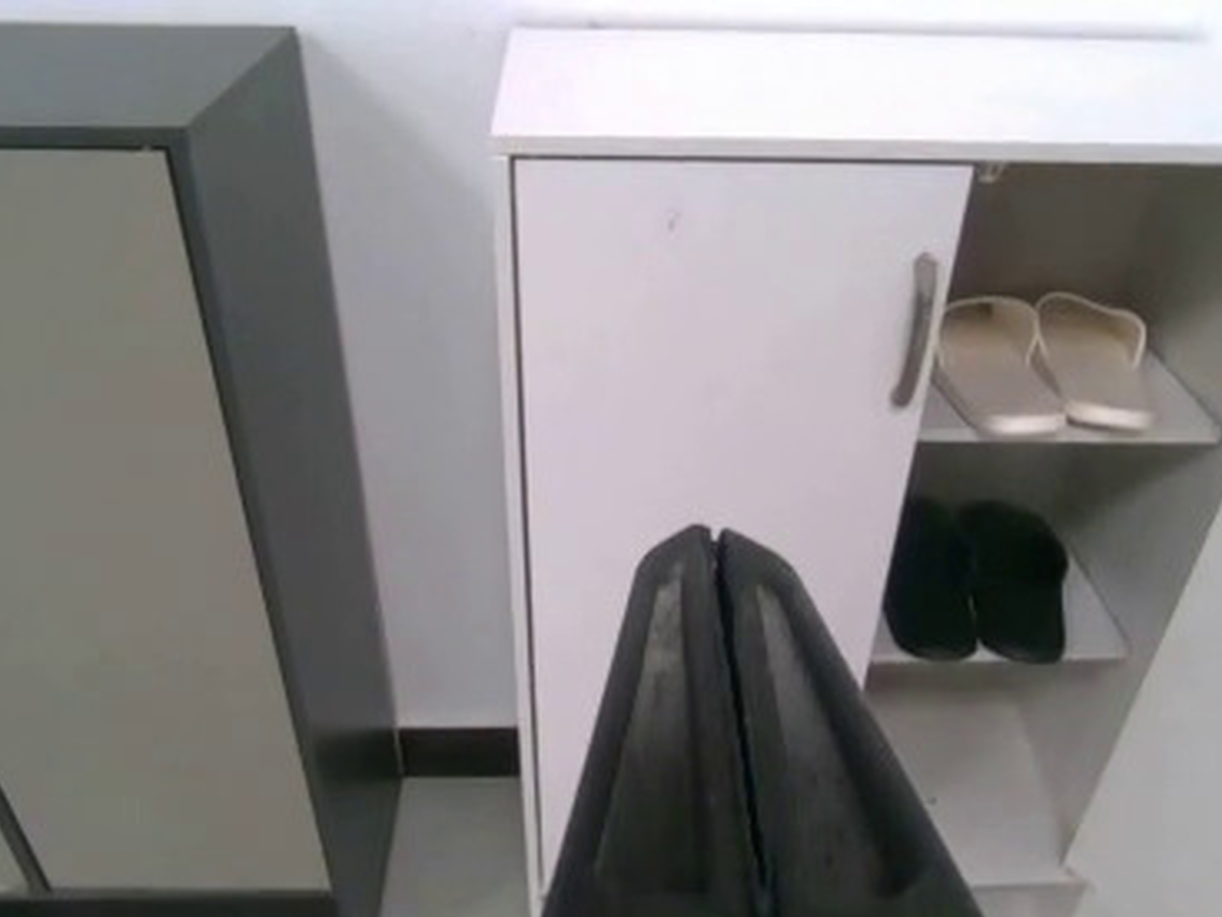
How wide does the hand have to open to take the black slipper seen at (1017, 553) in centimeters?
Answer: Around 7.1cm, I'd say.
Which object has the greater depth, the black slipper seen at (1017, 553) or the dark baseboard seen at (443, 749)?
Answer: I think the dark baseboard.
